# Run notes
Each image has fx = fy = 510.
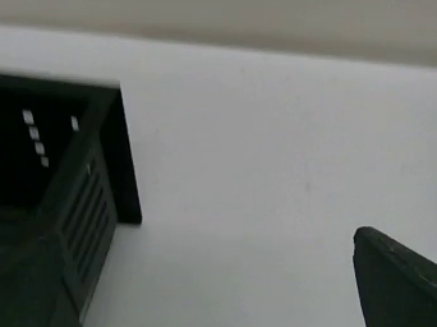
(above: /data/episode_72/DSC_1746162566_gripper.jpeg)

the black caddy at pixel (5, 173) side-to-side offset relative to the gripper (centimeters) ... 13.2 to the left
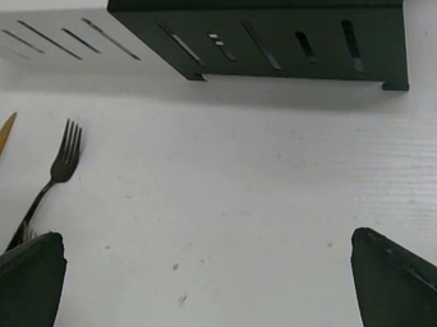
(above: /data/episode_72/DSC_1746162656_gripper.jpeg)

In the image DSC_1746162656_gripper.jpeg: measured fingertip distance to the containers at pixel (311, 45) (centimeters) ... 21.8
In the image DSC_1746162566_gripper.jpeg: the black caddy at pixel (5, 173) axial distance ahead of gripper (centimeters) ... 12.4
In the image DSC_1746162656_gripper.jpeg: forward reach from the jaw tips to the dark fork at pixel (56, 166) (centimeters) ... 23.7
